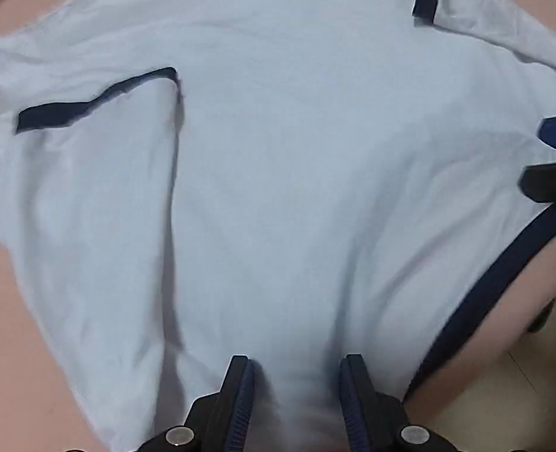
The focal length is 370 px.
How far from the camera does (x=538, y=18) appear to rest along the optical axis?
235 mm

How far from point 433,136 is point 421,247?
0.055 metres

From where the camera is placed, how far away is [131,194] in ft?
0.504

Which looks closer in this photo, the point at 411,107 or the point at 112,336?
the point at 112,336

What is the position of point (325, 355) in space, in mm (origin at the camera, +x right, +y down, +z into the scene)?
(17, 45, 122)

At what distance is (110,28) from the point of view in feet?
0.822

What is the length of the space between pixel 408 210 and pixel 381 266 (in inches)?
1.07

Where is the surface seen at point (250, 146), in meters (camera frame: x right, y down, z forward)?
(-0.012, -0.036, 0.163)

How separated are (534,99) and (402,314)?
6.05 inches

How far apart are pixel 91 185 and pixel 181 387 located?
104 mm

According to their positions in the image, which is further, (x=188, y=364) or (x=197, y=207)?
(x=197, y=207)

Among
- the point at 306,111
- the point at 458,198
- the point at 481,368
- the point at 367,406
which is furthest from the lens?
the point at 306,111

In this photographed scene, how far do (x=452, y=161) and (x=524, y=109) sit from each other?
69mm

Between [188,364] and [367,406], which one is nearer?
[367,406]

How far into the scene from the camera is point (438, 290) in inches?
5.02

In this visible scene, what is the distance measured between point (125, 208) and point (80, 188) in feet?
0.110

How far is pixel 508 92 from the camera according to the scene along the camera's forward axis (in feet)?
0.540

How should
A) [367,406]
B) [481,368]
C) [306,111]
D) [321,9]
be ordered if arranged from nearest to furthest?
[367,406], [481,368], [306,111], [321,9]

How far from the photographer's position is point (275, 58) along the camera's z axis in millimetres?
199

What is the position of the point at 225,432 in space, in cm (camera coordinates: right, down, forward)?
(-1.3, 4.8, 7.5)

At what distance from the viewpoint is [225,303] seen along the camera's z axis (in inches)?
5.23

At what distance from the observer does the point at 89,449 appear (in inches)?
4.40

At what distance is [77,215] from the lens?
0.154 metres
